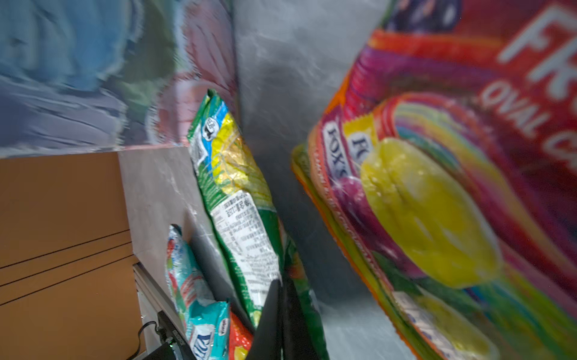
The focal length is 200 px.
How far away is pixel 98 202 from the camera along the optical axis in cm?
51.9

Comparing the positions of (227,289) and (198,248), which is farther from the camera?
(198,248)

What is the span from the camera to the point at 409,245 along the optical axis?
3.06 inches

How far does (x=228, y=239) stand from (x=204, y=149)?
5.1 centimetres

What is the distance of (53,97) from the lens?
8.9 centimetres

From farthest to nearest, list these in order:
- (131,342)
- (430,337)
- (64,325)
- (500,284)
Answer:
(131,342)
(64,325)
(430,337)
(500,284)

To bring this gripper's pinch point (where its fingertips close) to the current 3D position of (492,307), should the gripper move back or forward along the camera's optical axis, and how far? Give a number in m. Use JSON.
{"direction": "back", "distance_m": 0.031}

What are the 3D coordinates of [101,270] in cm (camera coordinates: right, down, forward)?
(-48.5, 23.8, 54.0)

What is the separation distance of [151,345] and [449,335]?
2.554 feet

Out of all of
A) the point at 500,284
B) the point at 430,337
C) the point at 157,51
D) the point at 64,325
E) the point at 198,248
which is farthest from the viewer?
the point at 64,325

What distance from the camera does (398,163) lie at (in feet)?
0.238

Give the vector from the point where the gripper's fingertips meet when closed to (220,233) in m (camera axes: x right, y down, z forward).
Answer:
(-0.037, -0.019, 0.024)

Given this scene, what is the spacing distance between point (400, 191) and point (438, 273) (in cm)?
3.1

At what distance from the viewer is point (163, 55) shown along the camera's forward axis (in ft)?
0.404

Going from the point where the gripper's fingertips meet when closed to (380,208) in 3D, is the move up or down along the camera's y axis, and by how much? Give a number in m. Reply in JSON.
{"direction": "up", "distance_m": 0.038}

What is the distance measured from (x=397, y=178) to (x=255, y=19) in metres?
0.151

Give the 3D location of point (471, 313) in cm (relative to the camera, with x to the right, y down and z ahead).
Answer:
(6.5, 4.4, 6.9)

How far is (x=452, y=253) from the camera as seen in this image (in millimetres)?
67

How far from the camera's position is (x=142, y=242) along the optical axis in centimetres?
48.0

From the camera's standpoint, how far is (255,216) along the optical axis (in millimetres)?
102

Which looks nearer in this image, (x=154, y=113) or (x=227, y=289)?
(x=154, y=113)

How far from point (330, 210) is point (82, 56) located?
0.465 feet

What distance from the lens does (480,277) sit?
6.4 cm

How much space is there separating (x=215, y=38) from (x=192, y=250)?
25.8cm

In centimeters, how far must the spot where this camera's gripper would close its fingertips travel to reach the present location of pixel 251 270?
2.3

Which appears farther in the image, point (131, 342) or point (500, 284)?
point (131, 342)

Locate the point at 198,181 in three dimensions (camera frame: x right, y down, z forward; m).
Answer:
(-0.053, 0.003, 0.129)
